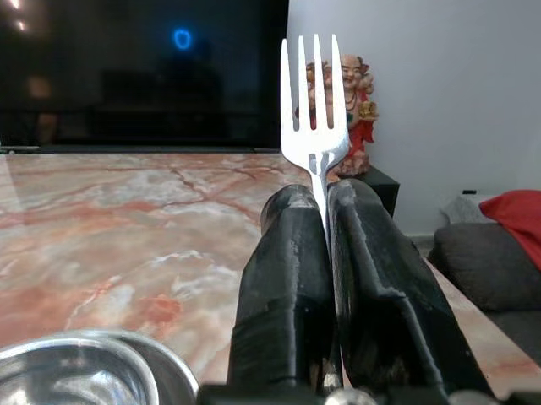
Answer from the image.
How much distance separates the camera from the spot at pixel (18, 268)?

40.2 centimeters

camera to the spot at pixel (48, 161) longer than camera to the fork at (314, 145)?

Yes

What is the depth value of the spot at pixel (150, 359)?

25.4 centimeters

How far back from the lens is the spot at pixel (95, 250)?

44.6 centimeters

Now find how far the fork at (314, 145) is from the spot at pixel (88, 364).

23.1 centimeters

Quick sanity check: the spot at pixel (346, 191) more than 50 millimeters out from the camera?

Yes

